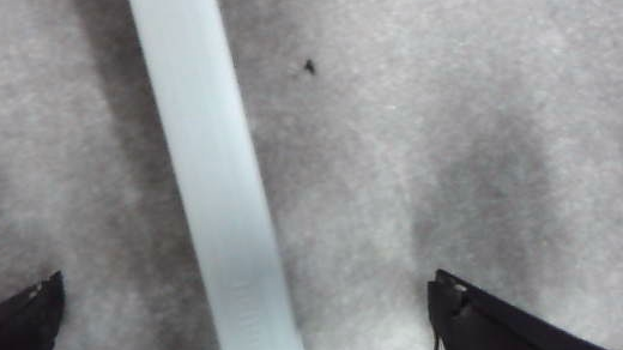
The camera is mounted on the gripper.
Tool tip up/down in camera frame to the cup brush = up
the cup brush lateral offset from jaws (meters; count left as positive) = +0.010
